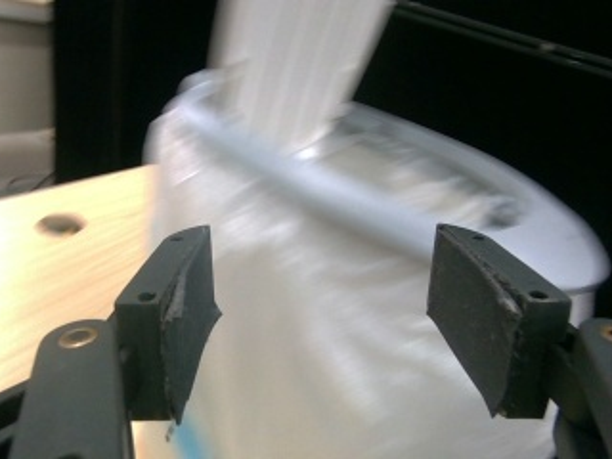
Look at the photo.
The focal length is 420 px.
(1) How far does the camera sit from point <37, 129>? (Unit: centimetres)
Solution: Roughly 165.5 cm
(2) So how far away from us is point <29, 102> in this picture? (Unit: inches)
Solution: Roughly 62.0 in
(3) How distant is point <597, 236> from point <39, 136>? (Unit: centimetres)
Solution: Roughly 203.7 cm
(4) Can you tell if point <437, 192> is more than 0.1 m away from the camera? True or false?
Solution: True
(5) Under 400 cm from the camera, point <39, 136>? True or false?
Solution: True
